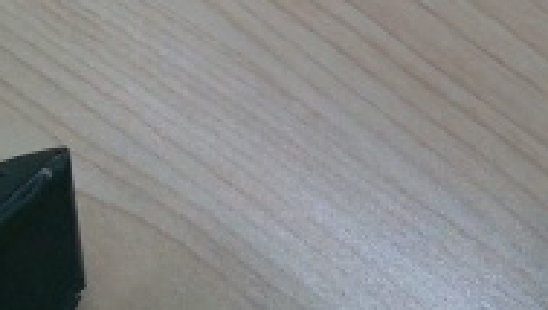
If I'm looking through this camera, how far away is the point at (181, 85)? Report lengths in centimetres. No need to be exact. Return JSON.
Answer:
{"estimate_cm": 13}
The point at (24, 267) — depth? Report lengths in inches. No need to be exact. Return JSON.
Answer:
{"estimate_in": 3}
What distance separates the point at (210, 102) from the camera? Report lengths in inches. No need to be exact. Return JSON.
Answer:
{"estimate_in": 5}
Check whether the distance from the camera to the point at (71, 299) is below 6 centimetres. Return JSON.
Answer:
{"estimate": false}
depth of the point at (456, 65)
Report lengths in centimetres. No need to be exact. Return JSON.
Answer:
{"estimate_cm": 13}
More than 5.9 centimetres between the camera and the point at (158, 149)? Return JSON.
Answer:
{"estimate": true}
